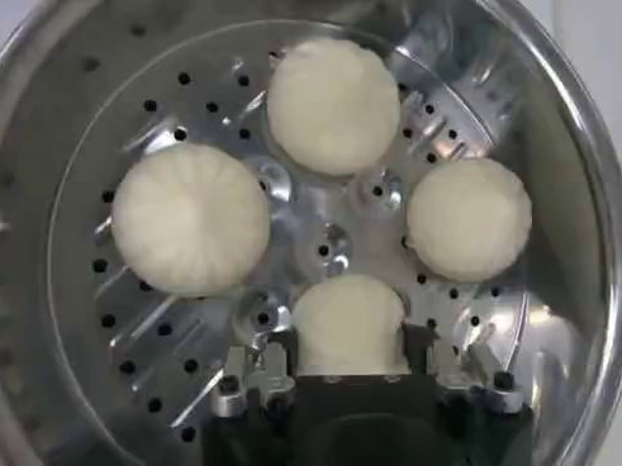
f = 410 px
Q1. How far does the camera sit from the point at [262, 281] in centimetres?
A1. 22.9 centimetres

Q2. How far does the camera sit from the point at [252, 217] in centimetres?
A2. 20.4 centimetres

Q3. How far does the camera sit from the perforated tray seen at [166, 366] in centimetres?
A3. 21.2 centimetres

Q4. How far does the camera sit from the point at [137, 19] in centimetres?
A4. 20.2 centimetres

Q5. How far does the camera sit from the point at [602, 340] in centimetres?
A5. 19.6 centimetres

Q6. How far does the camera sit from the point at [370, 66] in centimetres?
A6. 21.3 centimetres

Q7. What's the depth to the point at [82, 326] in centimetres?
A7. 20.6 centimetres

